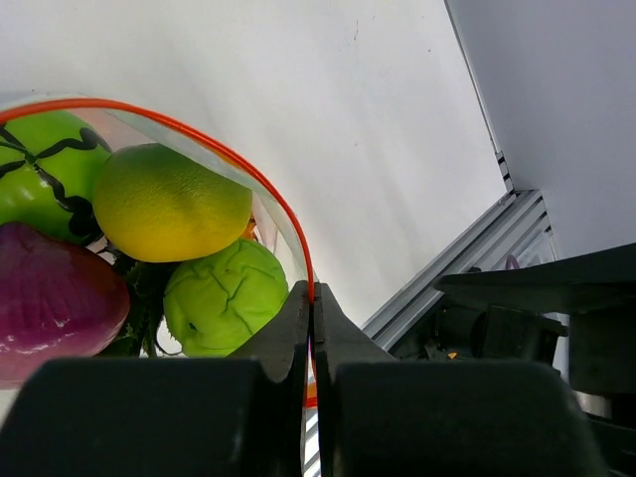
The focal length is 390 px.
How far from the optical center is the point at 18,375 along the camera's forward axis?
0.517ft

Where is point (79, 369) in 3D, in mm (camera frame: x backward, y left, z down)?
(-33, 21, 11)

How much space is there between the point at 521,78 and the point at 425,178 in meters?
0.24

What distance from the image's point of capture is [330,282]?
43.6 cm

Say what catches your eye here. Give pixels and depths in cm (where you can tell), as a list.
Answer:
- yellow lemon (170, 204): 17.1 cm
- zipper (198, 134)

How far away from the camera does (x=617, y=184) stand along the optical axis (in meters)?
0.56

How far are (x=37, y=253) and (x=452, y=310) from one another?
18.30 inches

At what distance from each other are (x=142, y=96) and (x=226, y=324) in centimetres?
24.4

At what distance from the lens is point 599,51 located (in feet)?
1.62

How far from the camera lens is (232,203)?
18.6cm

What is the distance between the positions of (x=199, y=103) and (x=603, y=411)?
36.2 centimetres

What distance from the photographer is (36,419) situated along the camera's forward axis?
0.099 ft

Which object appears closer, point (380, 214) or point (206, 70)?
point (206, 70)

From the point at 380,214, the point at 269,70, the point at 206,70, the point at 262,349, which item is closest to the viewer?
the point at 262,349

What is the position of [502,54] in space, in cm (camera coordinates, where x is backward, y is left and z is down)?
(-57.8, -27.6, -28.4)

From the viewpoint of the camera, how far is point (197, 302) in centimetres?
18.4

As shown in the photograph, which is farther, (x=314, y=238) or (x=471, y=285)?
(x=314, y=238)

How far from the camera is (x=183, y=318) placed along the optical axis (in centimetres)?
18.5
